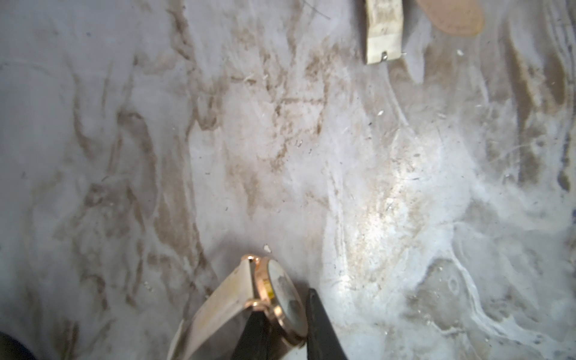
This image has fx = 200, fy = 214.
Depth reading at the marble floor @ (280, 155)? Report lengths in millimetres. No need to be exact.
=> 89 mm.
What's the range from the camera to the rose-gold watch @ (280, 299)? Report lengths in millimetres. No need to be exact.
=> 74 mm.
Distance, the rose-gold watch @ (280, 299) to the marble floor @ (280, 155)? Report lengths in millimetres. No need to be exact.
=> 53 mm.
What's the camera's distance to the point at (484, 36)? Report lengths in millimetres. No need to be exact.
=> 85 mm.
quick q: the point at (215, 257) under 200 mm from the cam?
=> Yep.
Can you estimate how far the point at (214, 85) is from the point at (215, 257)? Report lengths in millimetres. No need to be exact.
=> 71 mm.
